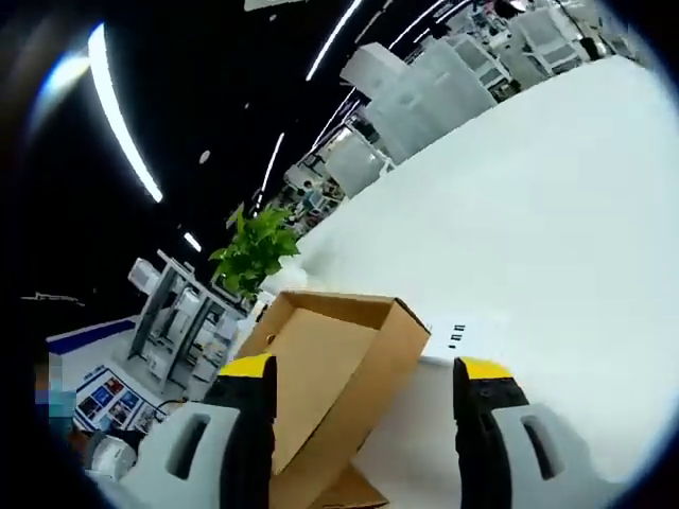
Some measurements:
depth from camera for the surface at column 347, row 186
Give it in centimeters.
The surface at column 347, row 186 sits about 178.7 cm away.

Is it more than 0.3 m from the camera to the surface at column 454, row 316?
nope

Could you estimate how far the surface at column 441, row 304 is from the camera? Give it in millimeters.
Depth: 250 mm.

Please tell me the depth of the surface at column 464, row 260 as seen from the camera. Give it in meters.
Close to 0.262 m.

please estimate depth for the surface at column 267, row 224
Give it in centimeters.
Roughly 64.4 cm from the viewpoint.

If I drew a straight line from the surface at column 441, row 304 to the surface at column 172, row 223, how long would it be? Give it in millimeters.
Roughly 3932 mm.

